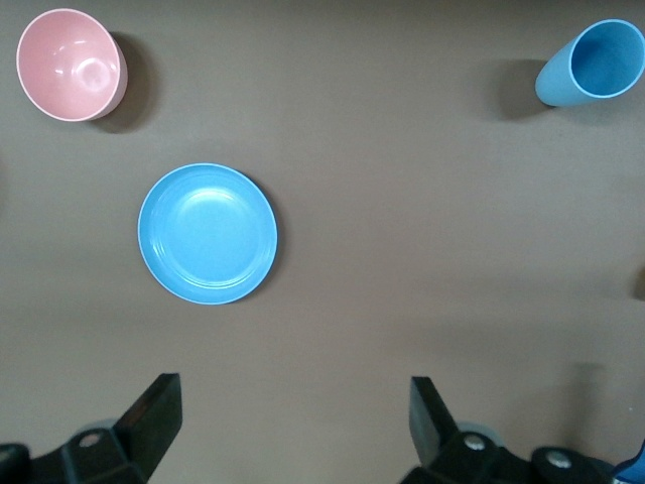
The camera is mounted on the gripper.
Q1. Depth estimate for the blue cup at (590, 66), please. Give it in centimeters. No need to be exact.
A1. 47

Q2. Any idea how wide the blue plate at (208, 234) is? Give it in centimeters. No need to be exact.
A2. 20

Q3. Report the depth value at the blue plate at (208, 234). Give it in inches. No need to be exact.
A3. 22

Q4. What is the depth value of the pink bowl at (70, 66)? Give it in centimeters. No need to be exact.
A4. 53

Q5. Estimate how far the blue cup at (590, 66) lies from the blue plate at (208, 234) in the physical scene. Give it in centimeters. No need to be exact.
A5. 54

